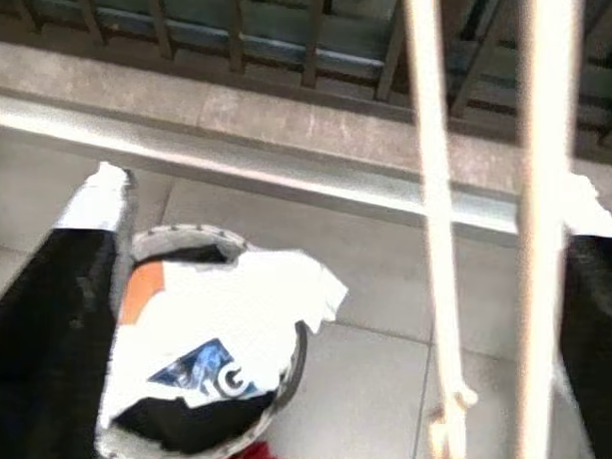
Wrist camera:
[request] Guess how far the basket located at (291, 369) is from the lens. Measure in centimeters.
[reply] About 92.3 cm from the camera.
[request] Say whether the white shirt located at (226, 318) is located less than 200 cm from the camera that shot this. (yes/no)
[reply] Yes
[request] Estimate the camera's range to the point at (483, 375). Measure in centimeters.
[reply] It's roughly 127.2 cm from the lens.
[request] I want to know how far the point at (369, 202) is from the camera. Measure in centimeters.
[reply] It's roughly 131.9 cm from the lens.
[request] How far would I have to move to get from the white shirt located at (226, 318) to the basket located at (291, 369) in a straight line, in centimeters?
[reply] Approximately 12.3 cm.
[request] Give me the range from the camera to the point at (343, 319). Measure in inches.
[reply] Estimated at 51.2 in.
